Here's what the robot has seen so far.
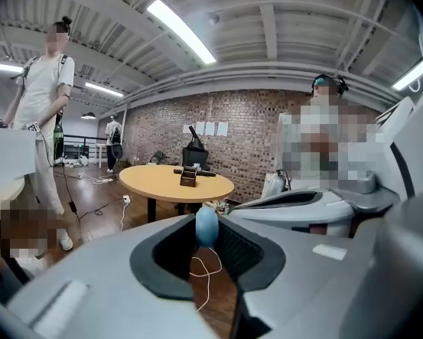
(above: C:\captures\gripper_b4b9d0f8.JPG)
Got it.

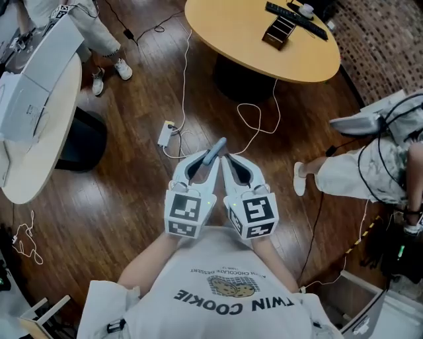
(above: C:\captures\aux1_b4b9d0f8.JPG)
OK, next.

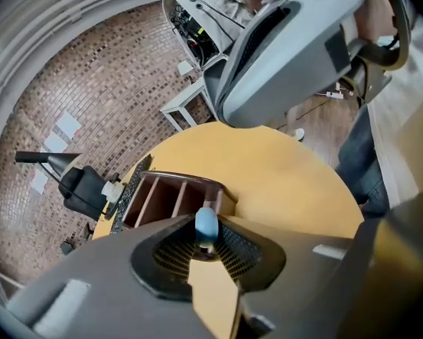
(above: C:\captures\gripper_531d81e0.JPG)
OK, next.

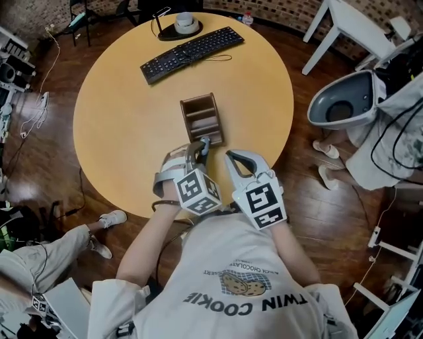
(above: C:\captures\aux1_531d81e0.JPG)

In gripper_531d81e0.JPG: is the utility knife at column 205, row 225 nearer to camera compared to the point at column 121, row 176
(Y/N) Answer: Y
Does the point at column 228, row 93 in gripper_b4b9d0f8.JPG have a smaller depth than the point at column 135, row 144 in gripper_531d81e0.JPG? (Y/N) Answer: N
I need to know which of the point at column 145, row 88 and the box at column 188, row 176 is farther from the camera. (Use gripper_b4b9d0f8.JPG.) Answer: the point at column 145, row 88
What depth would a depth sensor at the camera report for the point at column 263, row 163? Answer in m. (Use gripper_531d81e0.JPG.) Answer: 0.23 m
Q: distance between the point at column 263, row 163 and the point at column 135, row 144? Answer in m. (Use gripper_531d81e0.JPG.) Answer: 1.68 m
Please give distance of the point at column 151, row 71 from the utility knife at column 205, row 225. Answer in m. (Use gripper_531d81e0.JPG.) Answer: 1.97 m
